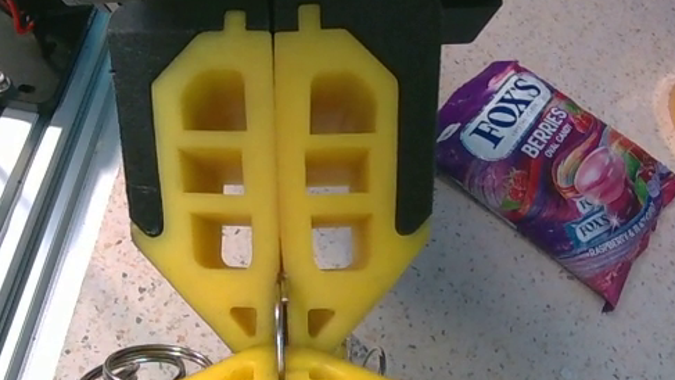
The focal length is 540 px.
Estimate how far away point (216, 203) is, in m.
0.09
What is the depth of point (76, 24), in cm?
37.5
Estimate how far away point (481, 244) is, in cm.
35.0
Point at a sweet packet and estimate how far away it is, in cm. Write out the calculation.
Pixel: (531, 154)
Edge pixels: (459, 89), (645, 246)
Size in the image = √((645 − 459)² + (246 − 89)²) = 243 px
True size ≈ 16.2 cm
Distance = focal length × true size / size in the image = 540 × 16.2 / 243 = 36.0 cm
